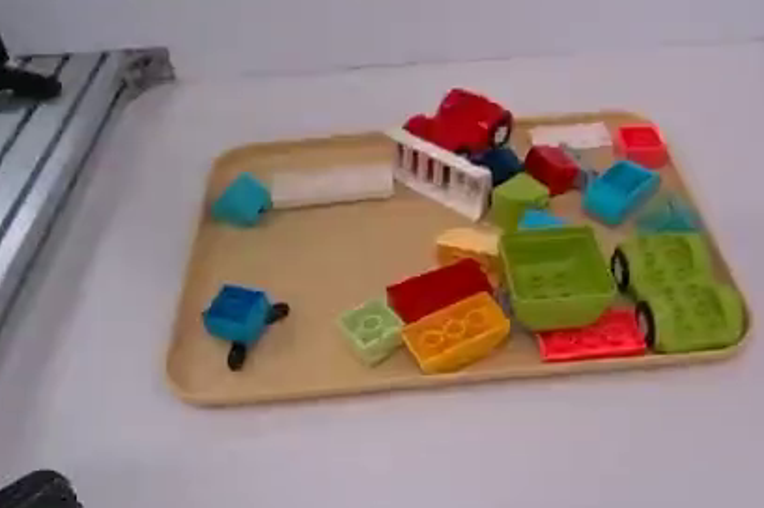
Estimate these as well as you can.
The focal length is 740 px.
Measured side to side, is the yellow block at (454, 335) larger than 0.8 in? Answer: yes
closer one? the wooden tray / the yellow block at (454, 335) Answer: the yellow block
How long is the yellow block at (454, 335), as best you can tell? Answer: about 2.4 in
